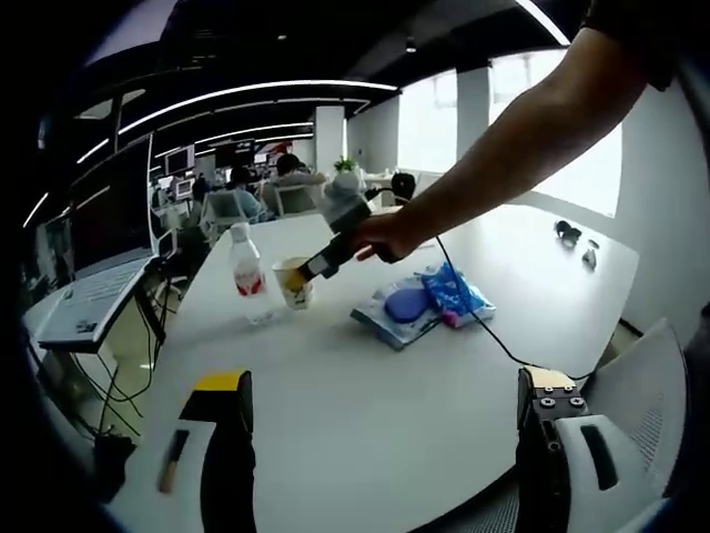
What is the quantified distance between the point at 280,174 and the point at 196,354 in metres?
1.83

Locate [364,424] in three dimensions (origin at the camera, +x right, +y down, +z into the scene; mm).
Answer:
(-15, 170, 225)

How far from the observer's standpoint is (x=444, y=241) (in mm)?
768

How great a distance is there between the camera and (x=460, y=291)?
1.347ft

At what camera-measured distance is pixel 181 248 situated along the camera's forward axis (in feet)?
5.77

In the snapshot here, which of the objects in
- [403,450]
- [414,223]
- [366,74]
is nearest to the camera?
[403,450]

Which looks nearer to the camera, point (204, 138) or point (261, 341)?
point (261, 341)

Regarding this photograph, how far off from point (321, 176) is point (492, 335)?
1839mm

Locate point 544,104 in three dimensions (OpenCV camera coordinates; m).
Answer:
(0.182, -0.184, 0.155)

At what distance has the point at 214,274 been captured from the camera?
1.788ft

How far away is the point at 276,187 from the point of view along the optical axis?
1.75 m

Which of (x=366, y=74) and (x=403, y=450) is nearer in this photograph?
(x=403, y=450)

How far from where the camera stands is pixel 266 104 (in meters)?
3.83

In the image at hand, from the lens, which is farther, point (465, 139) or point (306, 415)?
point (465, 139)

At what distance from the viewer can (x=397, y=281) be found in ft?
1.63

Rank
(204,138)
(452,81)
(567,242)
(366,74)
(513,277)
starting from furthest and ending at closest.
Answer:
(204,138) > (366,74) > (452,81) > (567,242) > (513,277)

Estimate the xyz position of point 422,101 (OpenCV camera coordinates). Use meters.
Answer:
(0.806, -3.110, 3.360)

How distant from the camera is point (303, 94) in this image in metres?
3.84

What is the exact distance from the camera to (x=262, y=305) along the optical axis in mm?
363

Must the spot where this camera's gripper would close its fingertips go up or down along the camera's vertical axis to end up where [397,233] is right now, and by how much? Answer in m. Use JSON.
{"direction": "up", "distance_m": 0.104}

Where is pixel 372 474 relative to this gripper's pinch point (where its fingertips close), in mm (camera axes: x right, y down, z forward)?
(-3, 148, 45)

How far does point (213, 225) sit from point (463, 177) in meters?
2.55

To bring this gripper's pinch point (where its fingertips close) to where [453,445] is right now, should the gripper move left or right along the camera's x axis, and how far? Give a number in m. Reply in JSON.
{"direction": "right", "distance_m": 0.085}

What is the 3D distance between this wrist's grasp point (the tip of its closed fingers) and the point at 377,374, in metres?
0.19

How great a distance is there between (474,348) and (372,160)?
228.20 inches

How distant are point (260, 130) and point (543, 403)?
6724 millimetres

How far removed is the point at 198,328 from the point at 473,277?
62.2 centimetres
